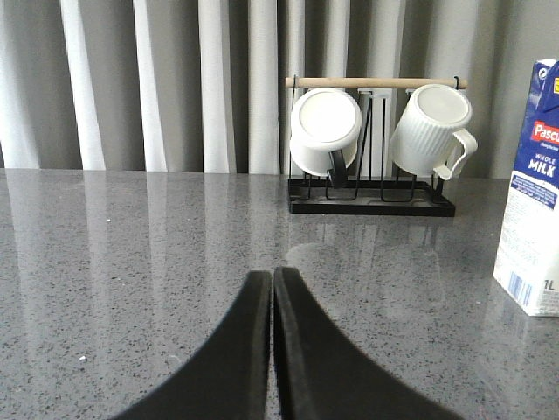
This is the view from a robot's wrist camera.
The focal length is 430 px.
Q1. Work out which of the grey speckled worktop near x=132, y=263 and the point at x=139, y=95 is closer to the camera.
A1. The grey speckled worktop near x=132, y=263

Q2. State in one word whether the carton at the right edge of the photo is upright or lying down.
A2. Upright

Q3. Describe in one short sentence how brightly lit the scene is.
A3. The scene is well lit and clearly visible.

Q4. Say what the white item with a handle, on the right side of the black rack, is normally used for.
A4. Holding drinks

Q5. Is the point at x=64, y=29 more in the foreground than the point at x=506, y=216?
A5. No

